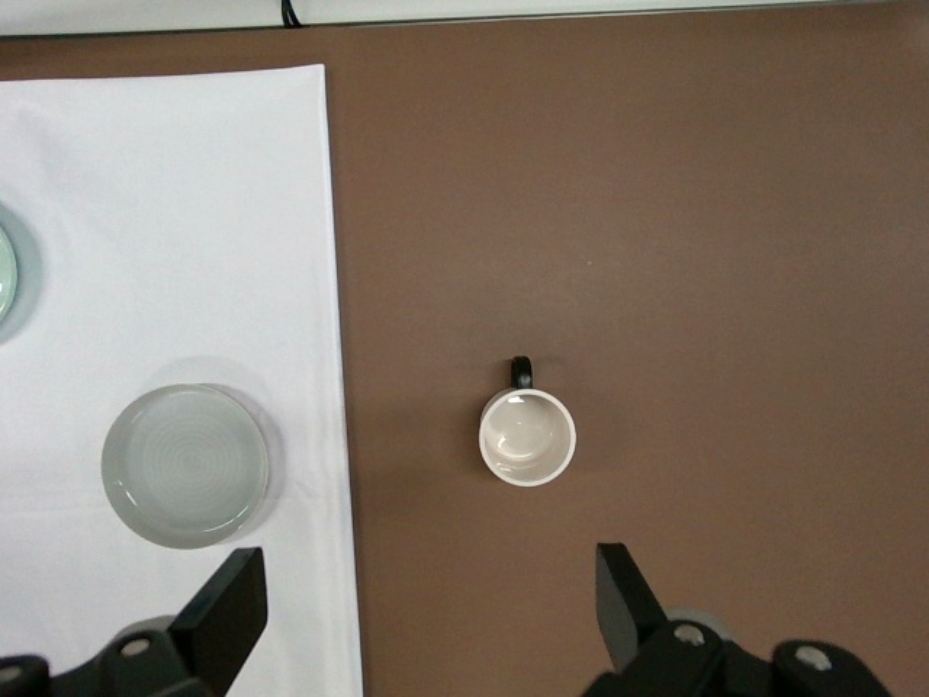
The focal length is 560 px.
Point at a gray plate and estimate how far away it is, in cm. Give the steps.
Position in the image: (187, 463)
Edges: (102, 466), (269, 466)
Size in pixels = 269 - 102 = 167 px
Real size ≈ 18.4 cm
Distance from the camera = focal length · real size / size in pixels = 560 · 18.4 / 167 = 61.7 cm
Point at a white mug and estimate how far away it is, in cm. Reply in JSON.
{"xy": [527, 437], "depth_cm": 62.8}
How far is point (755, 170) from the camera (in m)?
0.621
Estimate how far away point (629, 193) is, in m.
0.622
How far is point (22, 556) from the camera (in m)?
0.634
